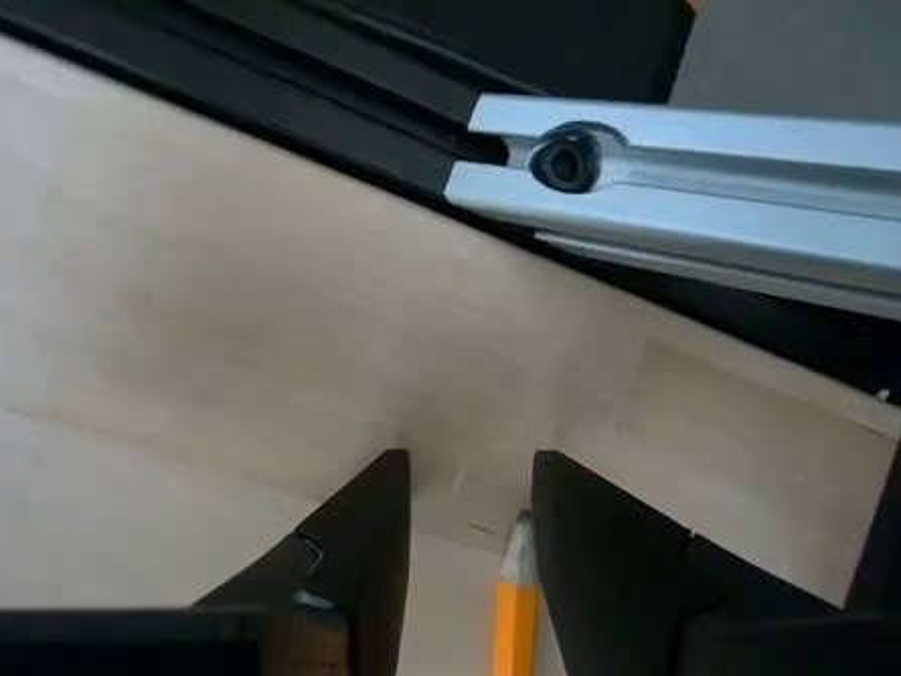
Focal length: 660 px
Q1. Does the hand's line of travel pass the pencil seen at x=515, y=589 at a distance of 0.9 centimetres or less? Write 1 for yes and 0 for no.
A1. 0

